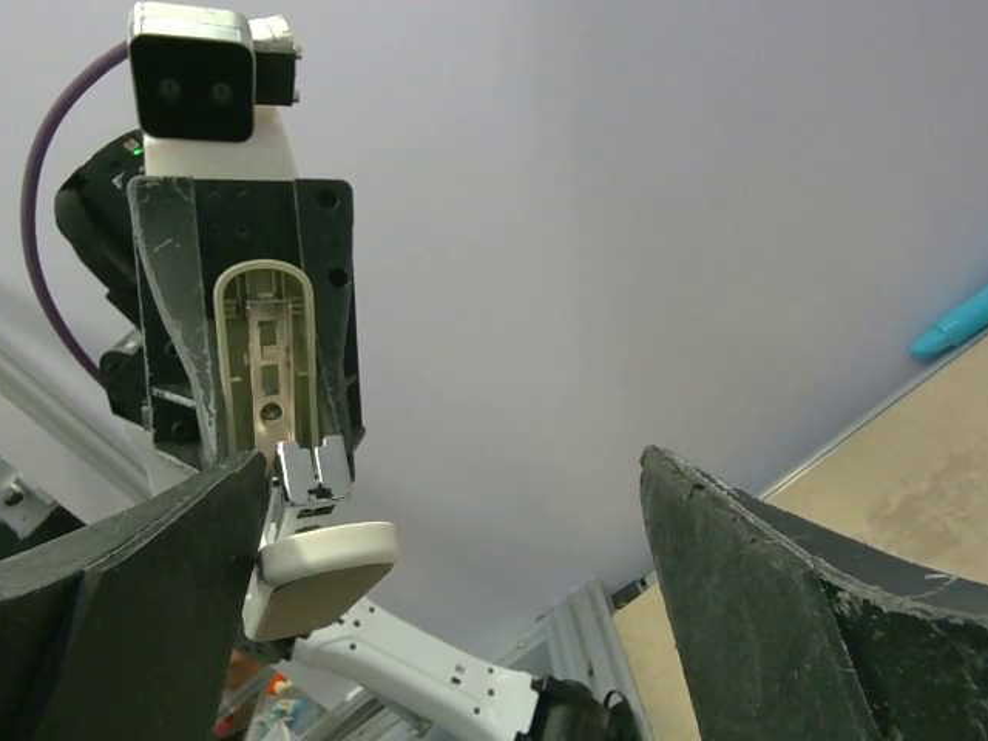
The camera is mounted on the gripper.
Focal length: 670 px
How distant is the open lid located at (266,363) from the gripper fingertips? Answer in a sentence.

Measured at the fingertips, my distance to the open lid located at (266,363) is 3.2 inches.

